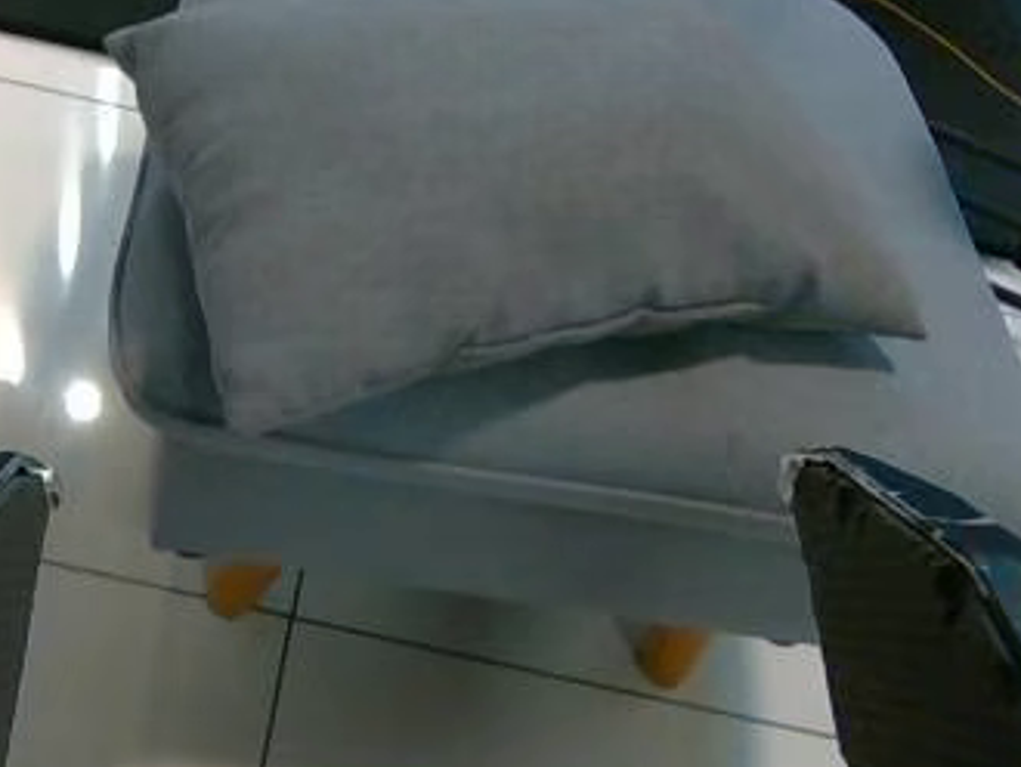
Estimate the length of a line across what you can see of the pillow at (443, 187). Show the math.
Real span ≈ 33.5 cm
Opposite edges: (188, 225), (822, 132)
Span in the image = √((822 - 188)² + (225 - 132)²) = 641 px
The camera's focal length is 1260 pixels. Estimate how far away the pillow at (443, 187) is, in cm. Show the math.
Depth = focal length × real span / span in the image = 1260 × 33.5 / 641 = 65.9 cm
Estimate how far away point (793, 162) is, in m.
0.631
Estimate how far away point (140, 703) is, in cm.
88.7
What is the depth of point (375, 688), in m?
0.914
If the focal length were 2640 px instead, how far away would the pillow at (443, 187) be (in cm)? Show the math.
Depth = focal length × real span / span in the image = 2640 × 33.5 / 641 = 138.0 cm
